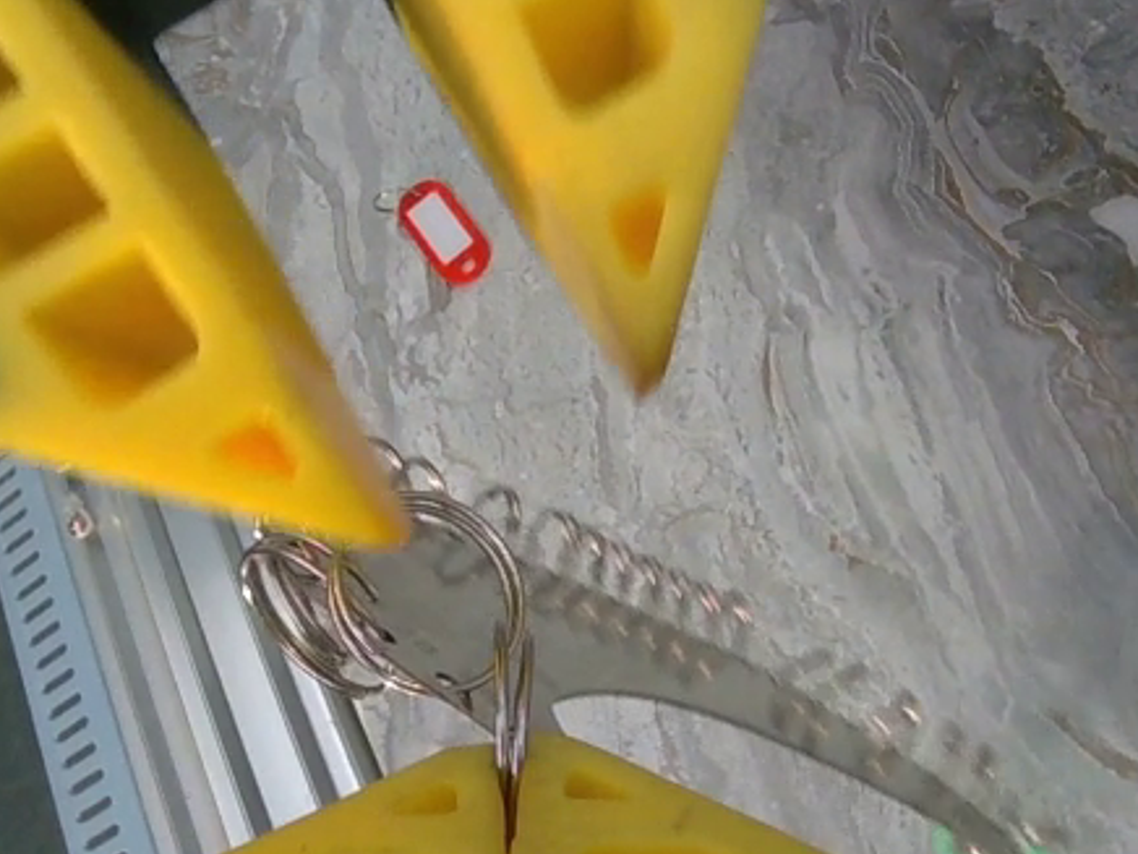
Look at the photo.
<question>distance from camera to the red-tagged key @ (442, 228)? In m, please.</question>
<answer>0.388 meters</answer>
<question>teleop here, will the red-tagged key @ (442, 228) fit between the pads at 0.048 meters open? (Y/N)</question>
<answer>Y</answer>
